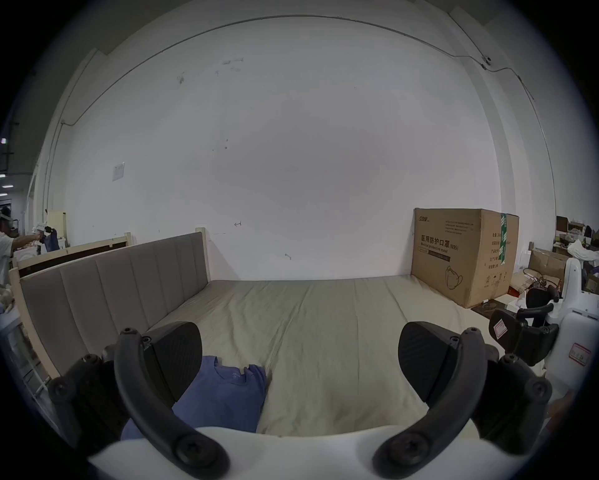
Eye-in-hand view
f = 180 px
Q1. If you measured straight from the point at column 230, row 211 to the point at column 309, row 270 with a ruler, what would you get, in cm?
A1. Roughly 66.5 cm.

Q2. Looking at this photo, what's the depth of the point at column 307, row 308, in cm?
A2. Roughly 79.7 cm.

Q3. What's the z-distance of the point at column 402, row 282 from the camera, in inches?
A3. Roughly 40.2 in.

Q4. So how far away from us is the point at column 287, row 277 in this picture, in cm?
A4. Roughly 119.1 cm.

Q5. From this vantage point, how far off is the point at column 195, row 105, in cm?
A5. Roughly 100.0 cm.

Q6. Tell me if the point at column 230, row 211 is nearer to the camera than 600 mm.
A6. No.

